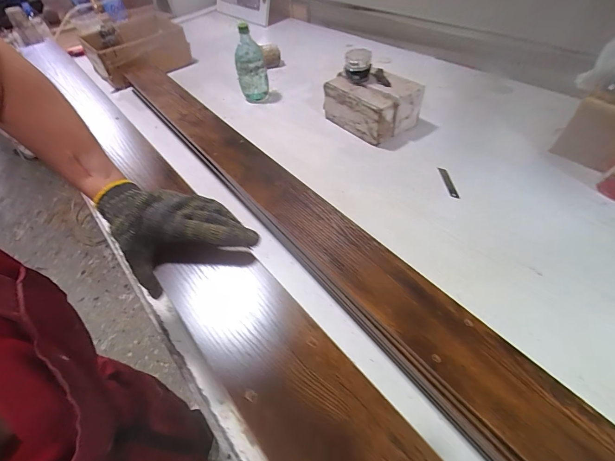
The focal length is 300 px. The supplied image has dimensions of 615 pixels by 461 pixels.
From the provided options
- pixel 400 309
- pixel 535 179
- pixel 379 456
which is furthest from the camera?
pixel 535 179

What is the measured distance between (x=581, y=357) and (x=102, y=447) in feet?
1.913

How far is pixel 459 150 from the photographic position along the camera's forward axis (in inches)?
28.36

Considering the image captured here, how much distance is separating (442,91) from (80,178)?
100.6cm

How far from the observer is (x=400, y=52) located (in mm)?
1076

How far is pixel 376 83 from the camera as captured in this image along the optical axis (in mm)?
757

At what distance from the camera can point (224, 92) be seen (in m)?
1.023

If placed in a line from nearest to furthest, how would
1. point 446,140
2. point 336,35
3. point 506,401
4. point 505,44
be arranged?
point 506,401, point 446,140, point 505,44, point 336,35

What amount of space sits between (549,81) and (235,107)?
1.045 m

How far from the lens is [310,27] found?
4.411ft

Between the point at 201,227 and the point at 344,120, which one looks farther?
the point at 344,120

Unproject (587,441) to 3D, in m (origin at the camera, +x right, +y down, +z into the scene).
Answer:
(0.284, 0.214, 0.305)

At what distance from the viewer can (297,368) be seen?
26.6 centimetres

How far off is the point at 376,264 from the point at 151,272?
307mm

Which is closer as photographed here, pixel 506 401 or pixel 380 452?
pixel 380 452

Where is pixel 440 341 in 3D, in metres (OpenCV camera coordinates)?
(0.168, 0.140, 0.380)

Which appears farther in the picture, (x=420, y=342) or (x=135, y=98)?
(x=135, y=98)

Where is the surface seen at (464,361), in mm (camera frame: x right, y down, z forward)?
(189, 157, 361)

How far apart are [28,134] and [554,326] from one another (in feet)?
2.398

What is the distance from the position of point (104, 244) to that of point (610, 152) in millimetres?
2217

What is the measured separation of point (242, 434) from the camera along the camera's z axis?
390 mm

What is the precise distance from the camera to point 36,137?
0.334 meters

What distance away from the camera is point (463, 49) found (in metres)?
0.992
